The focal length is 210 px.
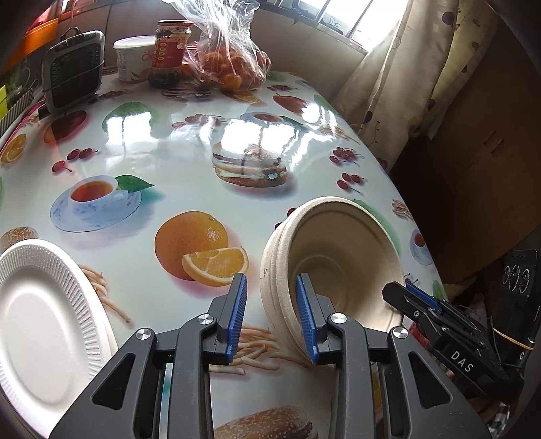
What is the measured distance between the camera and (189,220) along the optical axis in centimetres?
17.8

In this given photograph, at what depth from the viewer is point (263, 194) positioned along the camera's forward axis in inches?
8.90

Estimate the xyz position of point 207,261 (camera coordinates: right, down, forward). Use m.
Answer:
(-0.051, 0.029, 0.165)

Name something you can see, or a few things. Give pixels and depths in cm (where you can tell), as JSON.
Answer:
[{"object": "red-lidded jar", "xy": [171, 51]}, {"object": "white tub", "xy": [132, 61]}, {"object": "fruit-print table", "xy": [189, 162], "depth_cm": 21.3}, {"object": "curtain", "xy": [406, 68]}]

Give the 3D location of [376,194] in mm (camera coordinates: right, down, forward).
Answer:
(178, -54, 310)

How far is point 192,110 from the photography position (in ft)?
0.870

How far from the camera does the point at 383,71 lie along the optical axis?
0.383 m

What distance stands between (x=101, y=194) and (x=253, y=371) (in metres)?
0.211

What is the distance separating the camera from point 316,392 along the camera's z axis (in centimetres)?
13.4

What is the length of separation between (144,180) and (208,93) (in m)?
0.235

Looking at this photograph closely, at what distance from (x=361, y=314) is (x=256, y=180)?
0.180 metres

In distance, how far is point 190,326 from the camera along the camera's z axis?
0.236 feet

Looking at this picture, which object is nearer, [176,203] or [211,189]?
[176,203]

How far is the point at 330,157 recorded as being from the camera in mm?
322

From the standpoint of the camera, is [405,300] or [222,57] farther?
[222,57]

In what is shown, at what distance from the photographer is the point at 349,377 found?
0.152ft

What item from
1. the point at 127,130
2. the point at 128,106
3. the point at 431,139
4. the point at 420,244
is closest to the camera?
the point at 127,130

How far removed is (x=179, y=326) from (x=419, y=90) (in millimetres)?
705
